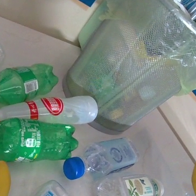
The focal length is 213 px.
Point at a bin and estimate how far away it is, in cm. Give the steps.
Position in the image: (139, 72)
Edge pixels: (97, 103), (185, 12)
Size in the image = √((185 - 97)² + (103 - 12)²) = 127 px
True size ≈ 22.9 cm
Depth = focal length × true size / size in the image = 213 × 22.9 / 127 = 38.4 cm
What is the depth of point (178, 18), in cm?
31.5
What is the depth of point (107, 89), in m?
0.421
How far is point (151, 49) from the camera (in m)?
0.357
